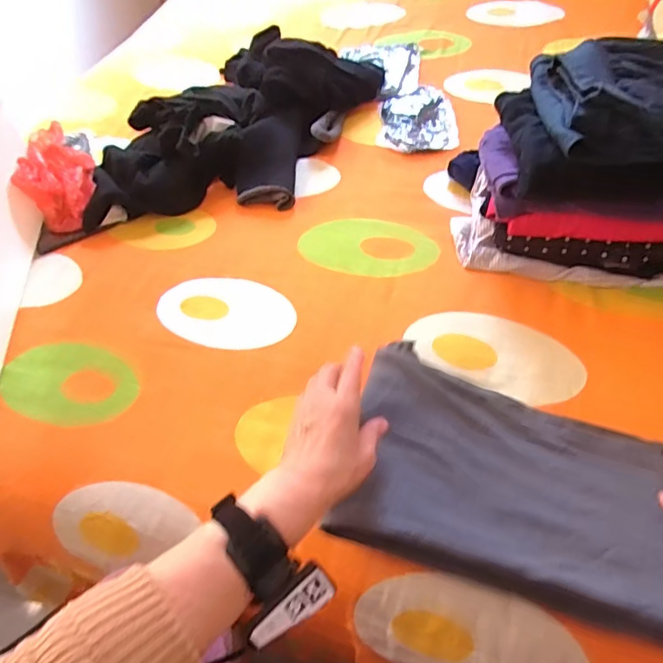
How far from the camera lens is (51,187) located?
734mm

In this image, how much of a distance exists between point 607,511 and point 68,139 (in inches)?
38.88

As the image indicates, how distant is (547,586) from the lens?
396mm

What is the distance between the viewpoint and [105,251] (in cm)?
74.6

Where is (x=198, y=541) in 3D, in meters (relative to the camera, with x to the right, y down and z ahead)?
(-0.092, 0.145, 0.344)

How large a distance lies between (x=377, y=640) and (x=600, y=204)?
486mm

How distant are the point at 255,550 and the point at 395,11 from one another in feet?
3.969

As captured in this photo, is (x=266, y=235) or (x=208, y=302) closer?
(x=208, y=302)

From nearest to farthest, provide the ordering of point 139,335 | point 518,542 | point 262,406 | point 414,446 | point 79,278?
1. point 518,542
2. point 414,446
3. point 262,406
4. point 139,335
5. point 79,278

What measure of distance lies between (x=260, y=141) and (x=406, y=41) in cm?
46.1

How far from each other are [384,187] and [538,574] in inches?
22.34

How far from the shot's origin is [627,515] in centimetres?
42.3

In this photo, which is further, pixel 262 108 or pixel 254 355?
pixel 262 108

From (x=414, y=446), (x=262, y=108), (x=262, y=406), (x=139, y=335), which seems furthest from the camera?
(x=262, y=108)

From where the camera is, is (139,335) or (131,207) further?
(131,207)

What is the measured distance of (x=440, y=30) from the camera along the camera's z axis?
3.471ft

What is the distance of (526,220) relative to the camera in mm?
579

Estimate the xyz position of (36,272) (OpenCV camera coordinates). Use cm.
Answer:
(-42.6, -8.6, 72.5)

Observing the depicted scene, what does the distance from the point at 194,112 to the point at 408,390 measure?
1.976 feet

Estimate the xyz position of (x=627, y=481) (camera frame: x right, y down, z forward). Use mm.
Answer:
(264, 133, 446)

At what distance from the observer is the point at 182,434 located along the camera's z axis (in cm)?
54.4

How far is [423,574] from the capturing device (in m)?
0.436

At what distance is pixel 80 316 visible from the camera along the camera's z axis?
25.75 inches
